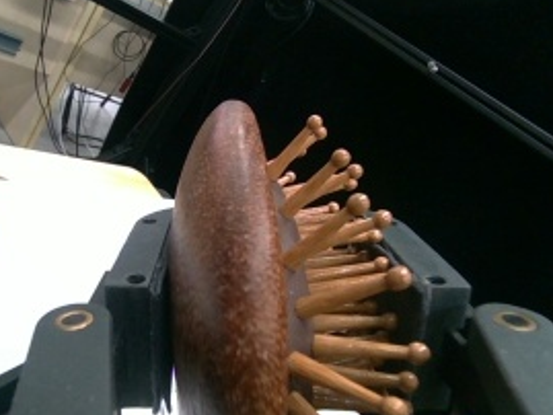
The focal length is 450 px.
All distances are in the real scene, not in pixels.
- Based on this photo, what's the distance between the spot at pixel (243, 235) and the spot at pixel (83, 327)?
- roughly 3.0 centimeters
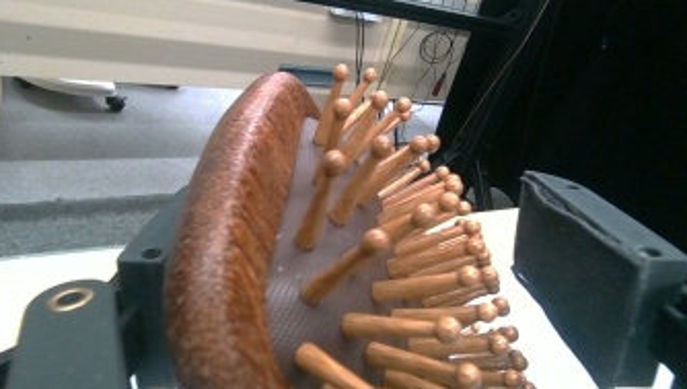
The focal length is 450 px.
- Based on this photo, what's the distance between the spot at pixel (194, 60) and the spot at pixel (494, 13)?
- roughly 84.9 centimeters
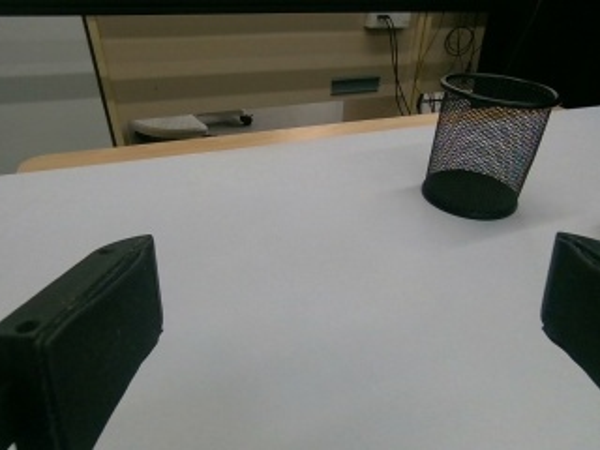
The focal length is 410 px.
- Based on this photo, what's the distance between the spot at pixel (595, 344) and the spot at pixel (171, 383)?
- roughly 18.1 centimeters
